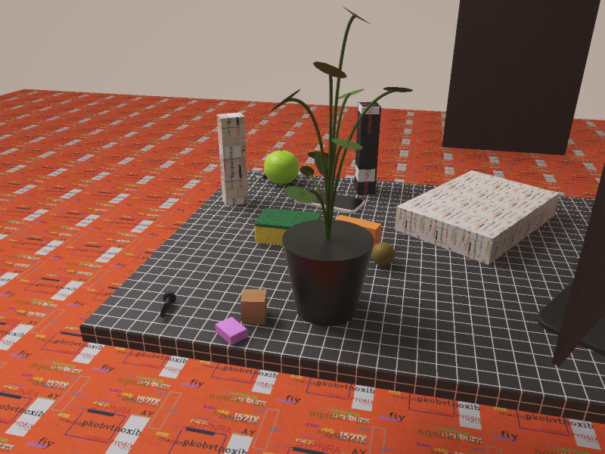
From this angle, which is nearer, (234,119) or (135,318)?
(135,318)

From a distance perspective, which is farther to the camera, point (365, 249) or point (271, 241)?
point (271, 241)

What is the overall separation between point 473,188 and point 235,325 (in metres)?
0.607

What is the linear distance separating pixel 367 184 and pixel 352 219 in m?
0.228

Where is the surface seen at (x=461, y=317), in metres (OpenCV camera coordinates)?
(0.228, 0.130, 0.751)

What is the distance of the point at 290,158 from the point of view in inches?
46.98

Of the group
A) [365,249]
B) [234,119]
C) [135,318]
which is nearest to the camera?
[365,249]

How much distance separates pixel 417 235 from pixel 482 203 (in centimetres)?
14.5

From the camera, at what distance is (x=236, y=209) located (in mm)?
1093

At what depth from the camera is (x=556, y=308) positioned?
755mm

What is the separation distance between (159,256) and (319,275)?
1.170ft

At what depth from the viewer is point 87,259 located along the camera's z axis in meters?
2.463

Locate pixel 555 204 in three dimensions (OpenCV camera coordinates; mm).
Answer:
(508, -45, 1053)

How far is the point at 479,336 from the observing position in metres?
0.712

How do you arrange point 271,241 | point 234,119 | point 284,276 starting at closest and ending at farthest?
point 284,276
point 271,241
point 234,119

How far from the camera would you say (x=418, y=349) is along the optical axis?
2.253 feet

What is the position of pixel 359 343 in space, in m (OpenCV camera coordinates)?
(0.076, 0.155, 0.696)

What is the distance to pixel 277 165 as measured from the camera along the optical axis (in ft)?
3.880

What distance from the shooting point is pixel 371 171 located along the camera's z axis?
45.22 inches

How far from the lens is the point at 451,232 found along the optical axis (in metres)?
0.919

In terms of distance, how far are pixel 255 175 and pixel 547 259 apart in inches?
26.75

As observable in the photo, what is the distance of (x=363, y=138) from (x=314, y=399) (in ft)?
3.008
